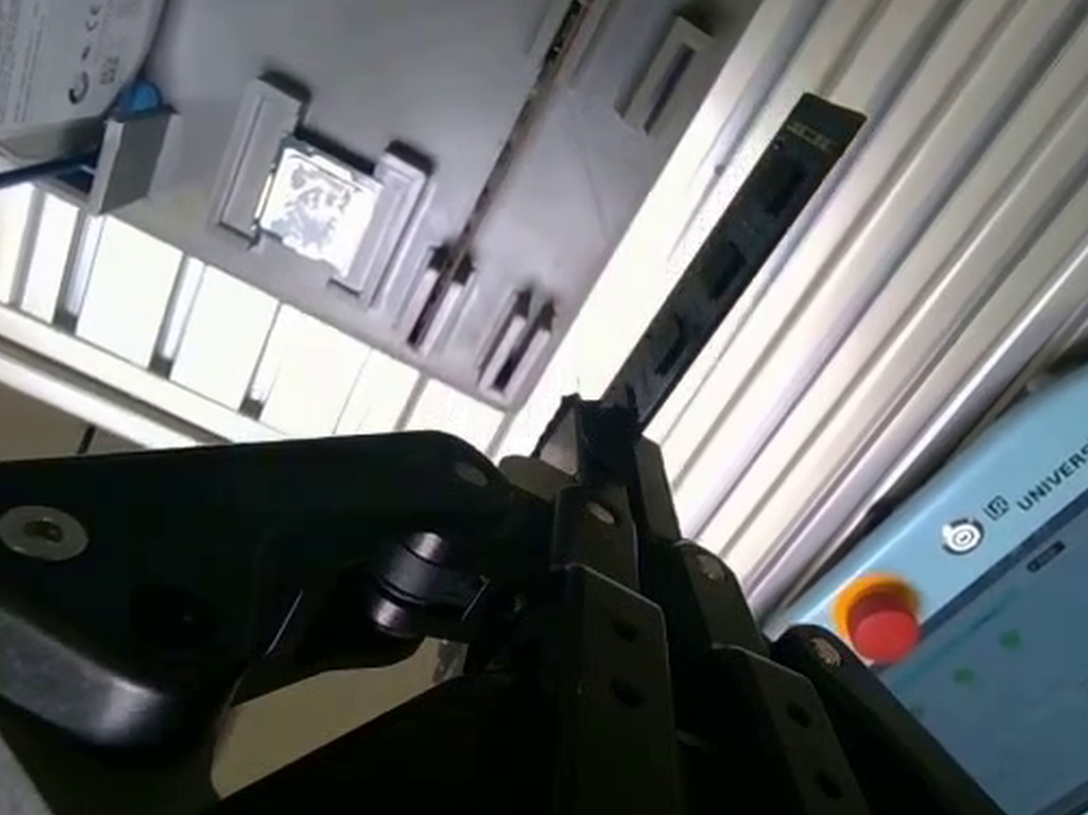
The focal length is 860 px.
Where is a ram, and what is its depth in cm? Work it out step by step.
Position in the image: (734, 230)
Edge pixels: (631, 400), (834, 107)
Apparent size = √((834 - 631)² + (400 - 107)²) = 356 px
True size ≈ 5.9 cm
Distance = focal length × true size / apparent size = 860 × 5.9 / 356 = 14.3 cm
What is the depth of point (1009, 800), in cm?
44.0
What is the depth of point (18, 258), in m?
0.331
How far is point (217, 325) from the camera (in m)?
0.345
